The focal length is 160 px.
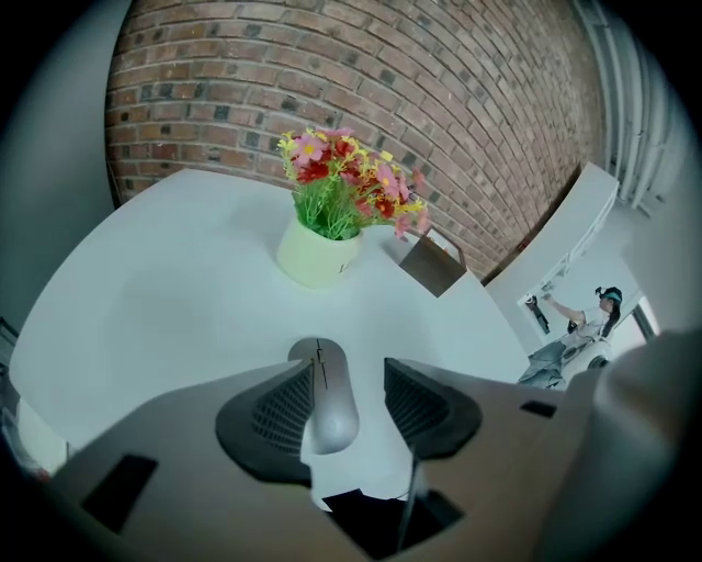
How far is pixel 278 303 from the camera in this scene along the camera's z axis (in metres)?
0.191

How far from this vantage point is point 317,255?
20.1cm

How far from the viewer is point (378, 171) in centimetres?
12.5

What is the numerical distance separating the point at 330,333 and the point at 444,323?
0.255 m

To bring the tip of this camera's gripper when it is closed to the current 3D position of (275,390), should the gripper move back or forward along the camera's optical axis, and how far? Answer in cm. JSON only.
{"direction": "back", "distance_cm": 5.2}

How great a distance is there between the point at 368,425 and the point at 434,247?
336 mm

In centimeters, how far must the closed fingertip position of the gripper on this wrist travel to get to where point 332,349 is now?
6.0

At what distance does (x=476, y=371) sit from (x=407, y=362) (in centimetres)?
30.5

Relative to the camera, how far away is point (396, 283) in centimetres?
33.5

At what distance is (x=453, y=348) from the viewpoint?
0.901ft

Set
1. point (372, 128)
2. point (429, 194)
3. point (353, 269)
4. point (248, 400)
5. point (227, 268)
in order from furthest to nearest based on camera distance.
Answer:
point (429, 194)
point (372, 128)
point (353, 269)
point (227, 268)
point (248, 400)

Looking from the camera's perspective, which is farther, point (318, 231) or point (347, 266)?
point (347, 266)

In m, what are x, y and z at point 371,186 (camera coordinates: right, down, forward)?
(0.021, -0.095, 0.153)

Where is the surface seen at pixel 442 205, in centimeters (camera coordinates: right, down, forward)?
(37.5, -30.2, 59.0)

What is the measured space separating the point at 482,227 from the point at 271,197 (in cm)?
95.4

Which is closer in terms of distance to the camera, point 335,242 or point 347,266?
point 335,242

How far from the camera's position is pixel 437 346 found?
260mm

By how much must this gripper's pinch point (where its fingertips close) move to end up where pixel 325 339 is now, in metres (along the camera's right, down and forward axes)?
(-0.034, 0.010, 0.058)

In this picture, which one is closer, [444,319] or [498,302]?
[444,319]

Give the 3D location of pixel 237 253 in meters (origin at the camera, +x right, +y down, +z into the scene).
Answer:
(-0.164, -0.039, 0.212)

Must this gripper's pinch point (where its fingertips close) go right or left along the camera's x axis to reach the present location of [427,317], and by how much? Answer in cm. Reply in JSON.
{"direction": "right", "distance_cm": 14.2}

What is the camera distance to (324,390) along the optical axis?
13.1 cm

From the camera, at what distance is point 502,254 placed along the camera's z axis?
3.025 feet

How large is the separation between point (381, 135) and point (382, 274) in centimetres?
40.6

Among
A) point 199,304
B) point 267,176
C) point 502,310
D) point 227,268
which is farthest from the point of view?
point 502,310

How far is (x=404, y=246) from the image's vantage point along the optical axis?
504 mm

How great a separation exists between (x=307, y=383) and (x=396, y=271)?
0.324 m
